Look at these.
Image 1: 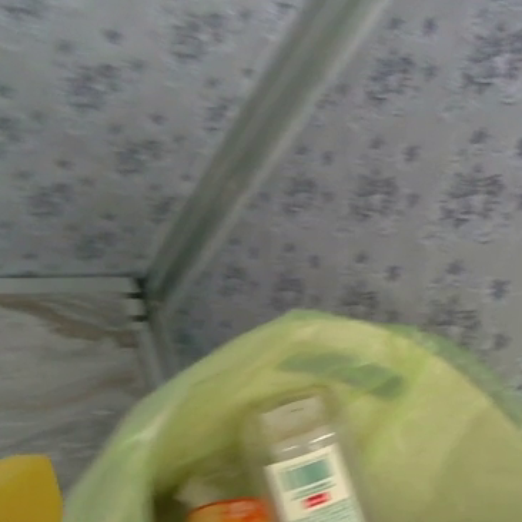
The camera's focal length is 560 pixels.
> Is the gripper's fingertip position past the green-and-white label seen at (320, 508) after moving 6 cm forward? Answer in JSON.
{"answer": false}
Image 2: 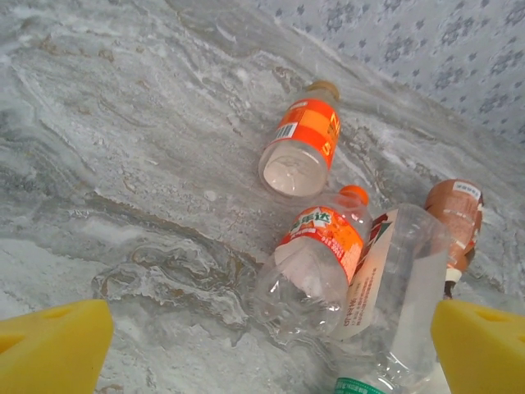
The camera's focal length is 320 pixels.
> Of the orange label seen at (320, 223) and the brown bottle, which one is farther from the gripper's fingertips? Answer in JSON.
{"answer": "brown bottle"}
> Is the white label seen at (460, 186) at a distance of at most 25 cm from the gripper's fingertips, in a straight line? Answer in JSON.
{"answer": false}
